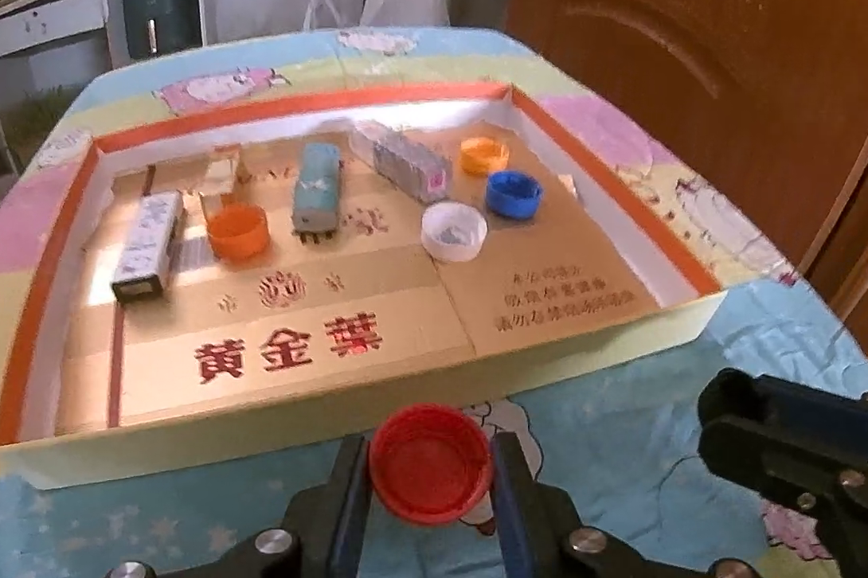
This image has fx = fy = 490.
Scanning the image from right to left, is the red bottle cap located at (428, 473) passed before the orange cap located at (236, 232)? Yes.
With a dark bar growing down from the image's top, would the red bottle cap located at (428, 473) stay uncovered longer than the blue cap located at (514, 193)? Yes.
